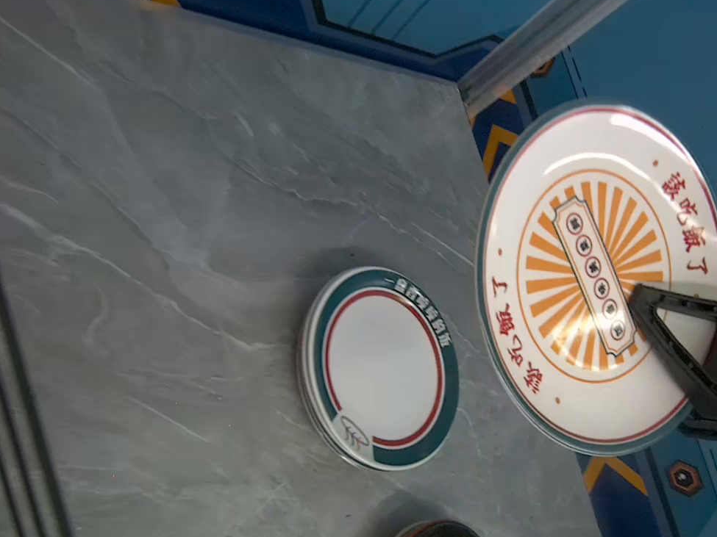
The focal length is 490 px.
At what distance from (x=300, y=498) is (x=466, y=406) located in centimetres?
23.0

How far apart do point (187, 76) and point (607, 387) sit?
429 mm

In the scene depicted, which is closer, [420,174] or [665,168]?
[665,168]

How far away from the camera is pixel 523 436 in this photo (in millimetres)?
597

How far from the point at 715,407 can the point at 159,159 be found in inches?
17.13

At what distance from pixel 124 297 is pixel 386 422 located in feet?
0.785

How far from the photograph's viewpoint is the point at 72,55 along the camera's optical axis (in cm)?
42.5

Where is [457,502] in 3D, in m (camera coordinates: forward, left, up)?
(0.505, -0.107, -0.235)

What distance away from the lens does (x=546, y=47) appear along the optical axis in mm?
702

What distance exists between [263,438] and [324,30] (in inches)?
17.51

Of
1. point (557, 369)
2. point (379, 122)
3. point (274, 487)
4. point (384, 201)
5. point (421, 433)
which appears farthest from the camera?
point (379, 122)

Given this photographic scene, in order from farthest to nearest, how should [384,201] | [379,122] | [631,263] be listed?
[379,122] → [384,201] → [631,263]

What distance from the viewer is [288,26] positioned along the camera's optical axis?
589mm

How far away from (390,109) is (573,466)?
1.686 feet

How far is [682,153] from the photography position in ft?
0.883

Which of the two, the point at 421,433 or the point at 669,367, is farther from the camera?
the point at 421,433

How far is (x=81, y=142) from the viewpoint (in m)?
0.406

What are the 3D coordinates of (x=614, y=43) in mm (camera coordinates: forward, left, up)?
(648, -346, 282)

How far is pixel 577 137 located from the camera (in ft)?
0.829

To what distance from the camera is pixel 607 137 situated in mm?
259

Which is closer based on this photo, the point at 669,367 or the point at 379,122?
the point at 669,367

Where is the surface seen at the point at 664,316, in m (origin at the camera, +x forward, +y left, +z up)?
(0.274, -0.183, -0.027)

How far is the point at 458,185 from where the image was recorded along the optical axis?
26.80 inches
